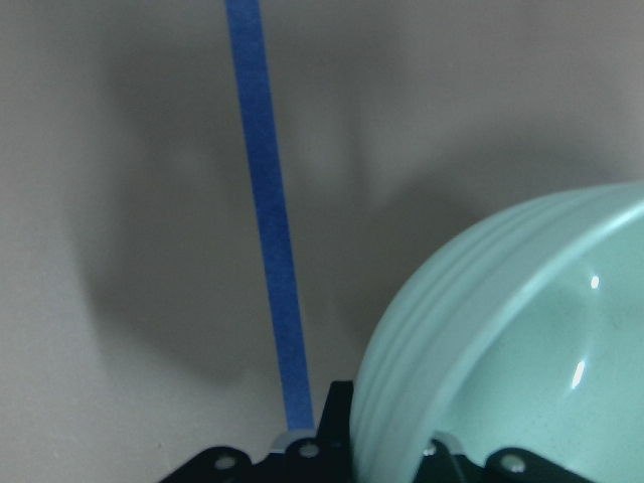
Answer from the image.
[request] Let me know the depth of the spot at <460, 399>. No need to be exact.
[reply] 0.18 meters
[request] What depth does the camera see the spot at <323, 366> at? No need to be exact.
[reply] 0.18 meters
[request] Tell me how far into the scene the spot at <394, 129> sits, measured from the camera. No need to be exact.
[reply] 0.16 meters
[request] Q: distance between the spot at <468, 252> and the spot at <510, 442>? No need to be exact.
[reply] 0.10 meters
